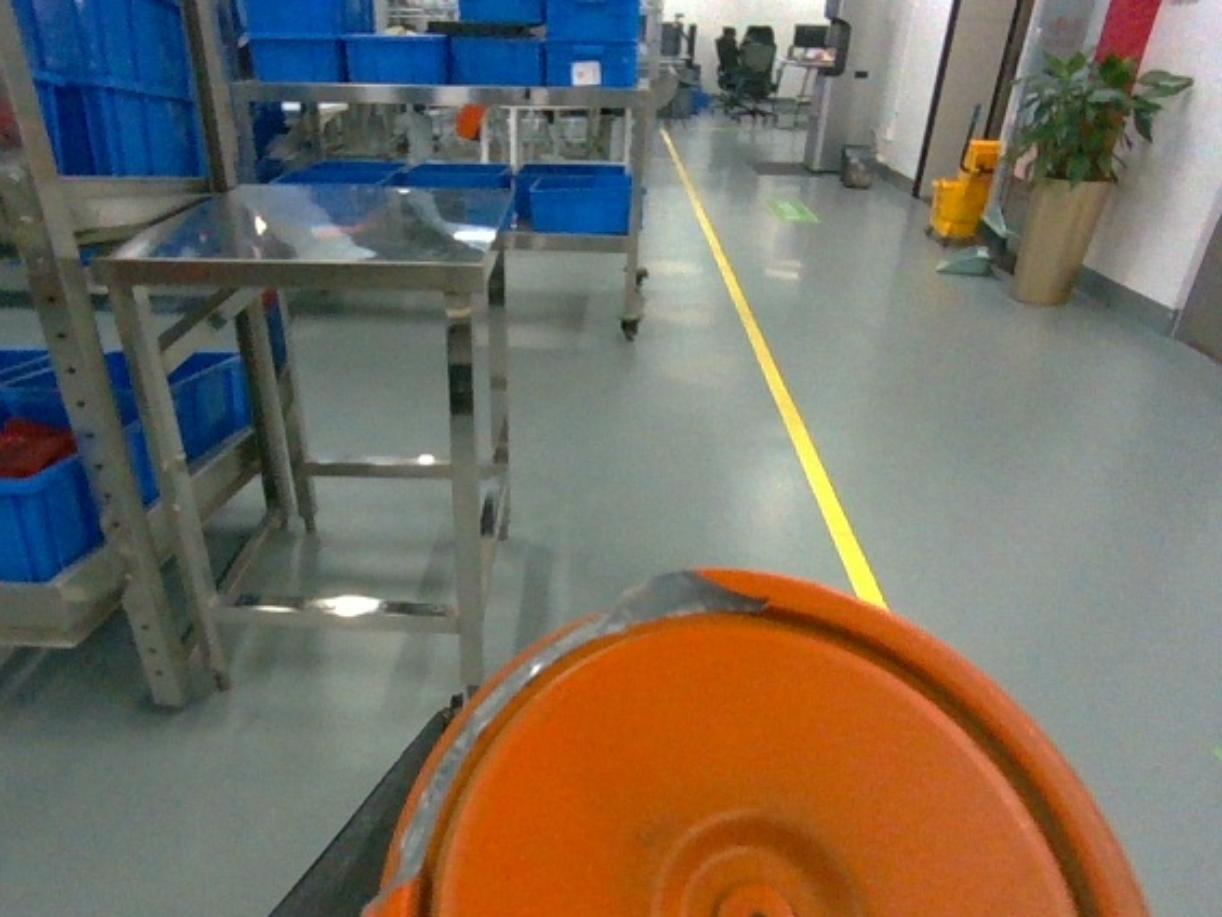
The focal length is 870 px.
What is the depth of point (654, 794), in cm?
7.9
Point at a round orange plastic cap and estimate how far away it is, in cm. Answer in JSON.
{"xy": [755, 835], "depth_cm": 7.7}
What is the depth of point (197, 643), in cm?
160.9
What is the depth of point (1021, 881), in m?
0.07
